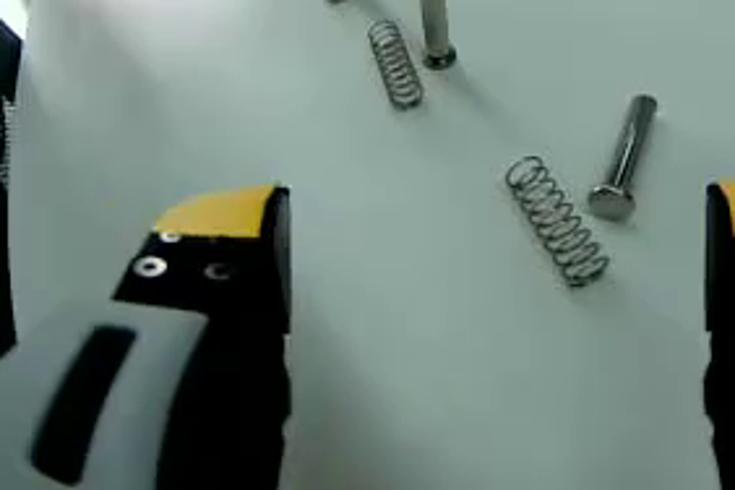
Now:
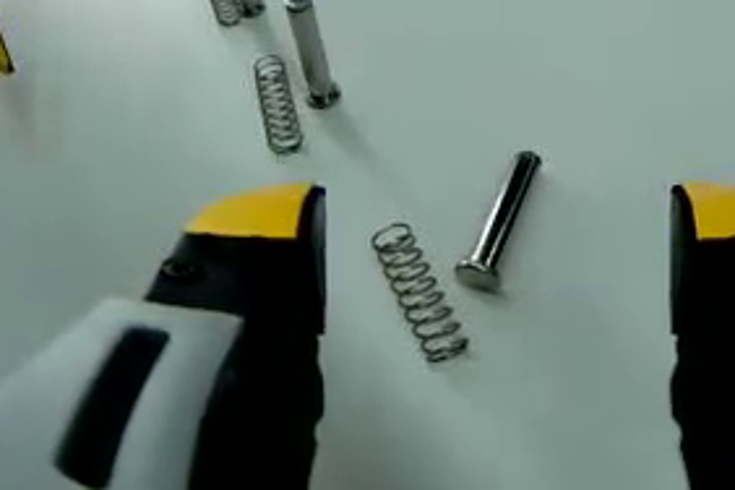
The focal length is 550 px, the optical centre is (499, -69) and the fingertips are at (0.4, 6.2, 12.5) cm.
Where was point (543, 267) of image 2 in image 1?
[659, 206]
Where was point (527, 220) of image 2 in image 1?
[649, 157]
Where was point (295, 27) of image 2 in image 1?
out of view
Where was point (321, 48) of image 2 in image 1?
[445, 6]
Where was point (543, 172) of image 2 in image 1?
[658, 116]
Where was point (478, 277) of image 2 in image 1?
[612, 204]
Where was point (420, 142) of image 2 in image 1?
[538, 93]
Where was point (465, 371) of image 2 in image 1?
[602, 296]
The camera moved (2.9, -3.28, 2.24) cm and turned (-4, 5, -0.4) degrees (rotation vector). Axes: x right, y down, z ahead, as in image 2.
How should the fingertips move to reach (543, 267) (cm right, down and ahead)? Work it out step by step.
Match in image 1: (659, 206)
Lens distortion: too large to triangulate
Estimated depth ≈ 16.8 cm
Right of the camera ≈ 1.5 cm
Down from the camera ≈ 11.9 cm
From the fingertips = (right, down, depth) − fingertips = (1.5, 11.9, 16.8) − (0.4, 6.2, 12.5) = (1.1, 5.7, 4.3) cm
Between the fingers? no
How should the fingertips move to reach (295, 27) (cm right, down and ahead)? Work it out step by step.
Match in image 1: out of view, so can't triangulate
Estimated depth ≈ 20.9 cm
Right of the camera ≈ -8.2 cm
Down from the camera ≈ 3.9 cm
From the fingertips = (right, down, depth) − fingertips = (-8.2, 3.9, 20.9) − (0.4, 6.2, 12.5) = (-8.6, -2.3, 8.4) cm
Between the fingers? no
